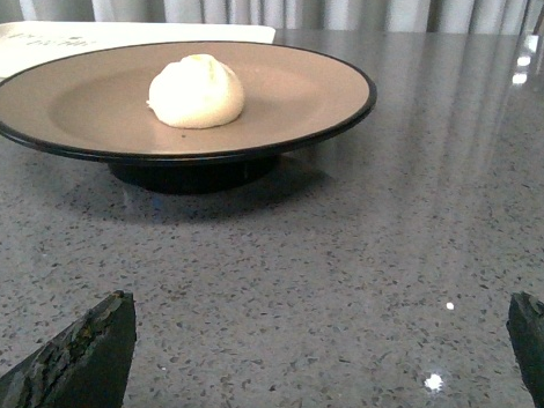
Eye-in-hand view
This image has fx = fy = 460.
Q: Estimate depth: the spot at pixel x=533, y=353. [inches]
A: 3.6
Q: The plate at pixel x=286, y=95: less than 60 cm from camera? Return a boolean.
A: true
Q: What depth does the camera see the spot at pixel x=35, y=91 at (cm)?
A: 28.0
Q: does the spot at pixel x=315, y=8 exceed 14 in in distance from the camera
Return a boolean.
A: true
